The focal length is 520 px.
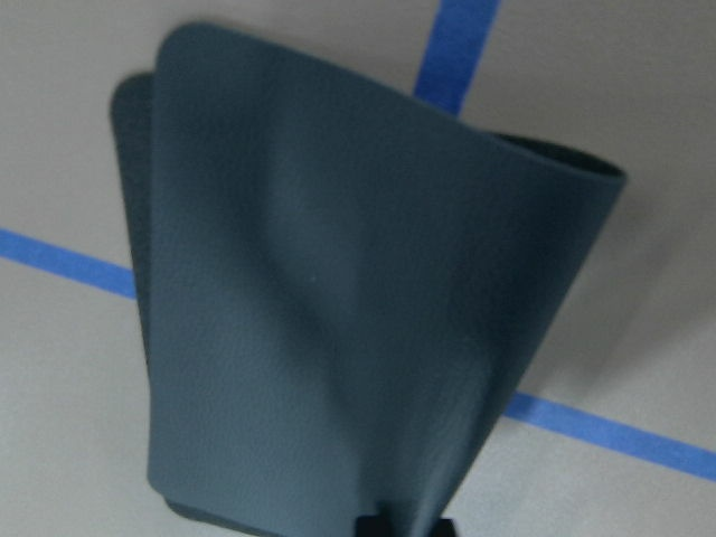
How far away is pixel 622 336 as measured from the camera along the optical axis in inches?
4.78

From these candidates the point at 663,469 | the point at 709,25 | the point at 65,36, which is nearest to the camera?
the point at 709,25

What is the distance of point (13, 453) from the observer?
0.194 metres

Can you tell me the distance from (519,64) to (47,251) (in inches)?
5.01

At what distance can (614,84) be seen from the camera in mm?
95

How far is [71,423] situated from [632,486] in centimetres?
17.8

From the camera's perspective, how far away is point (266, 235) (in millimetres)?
114

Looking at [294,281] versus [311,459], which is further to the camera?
[311,459]

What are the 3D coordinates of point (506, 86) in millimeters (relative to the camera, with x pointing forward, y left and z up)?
(98, -28, 34)

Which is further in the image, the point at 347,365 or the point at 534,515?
the point at 534,515

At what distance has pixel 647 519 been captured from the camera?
0.146 metres

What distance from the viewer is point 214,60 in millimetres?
102

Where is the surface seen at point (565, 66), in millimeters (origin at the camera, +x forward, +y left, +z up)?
(95, -38, 37)

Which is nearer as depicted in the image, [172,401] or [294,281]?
[294,281]

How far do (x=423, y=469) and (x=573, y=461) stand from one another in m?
0.047

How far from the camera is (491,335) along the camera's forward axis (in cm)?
10.9

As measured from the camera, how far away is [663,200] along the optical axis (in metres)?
0.104

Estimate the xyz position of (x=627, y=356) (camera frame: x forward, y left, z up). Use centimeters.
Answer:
(12.4, -6.5, -2.2)

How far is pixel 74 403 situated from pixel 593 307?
6.38 inches

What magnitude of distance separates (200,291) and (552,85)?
0.089 m

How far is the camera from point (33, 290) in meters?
0.150

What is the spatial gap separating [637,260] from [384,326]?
56 mm

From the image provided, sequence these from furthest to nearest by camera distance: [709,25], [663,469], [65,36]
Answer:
[663,469] → [65,36] → [709,25]
